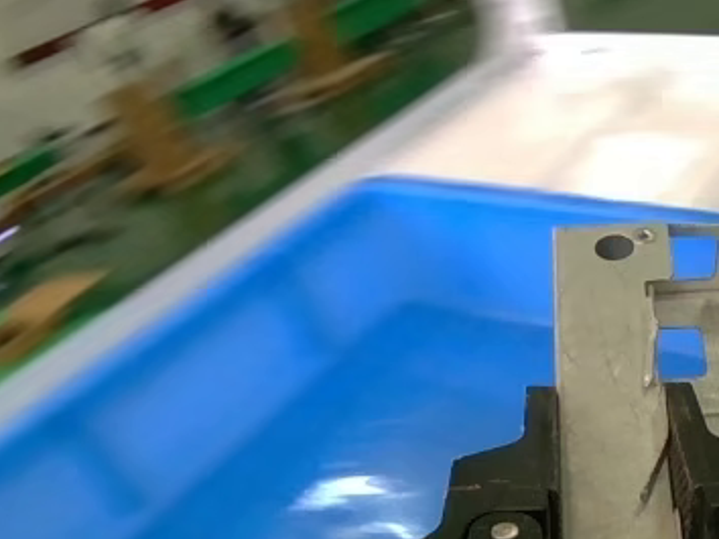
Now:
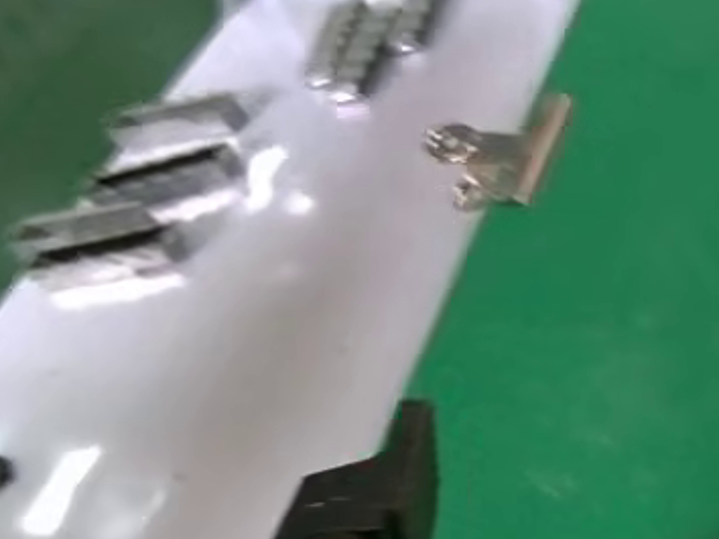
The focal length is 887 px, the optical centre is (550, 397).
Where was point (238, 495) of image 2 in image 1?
out of view
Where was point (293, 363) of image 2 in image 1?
out of view
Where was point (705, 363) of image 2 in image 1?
out of view
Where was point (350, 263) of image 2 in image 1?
out of view
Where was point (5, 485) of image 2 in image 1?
out of view
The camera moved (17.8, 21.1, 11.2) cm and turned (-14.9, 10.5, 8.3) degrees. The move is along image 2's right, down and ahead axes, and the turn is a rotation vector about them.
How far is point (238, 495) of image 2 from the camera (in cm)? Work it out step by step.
Match in image 1: out of view, so can't triangulate
Depth ~ 47.6 cm
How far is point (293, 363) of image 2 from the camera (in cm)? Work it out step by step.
Match in image 1: out of view, so can't triangulate
Depth ~ 52.8 cm
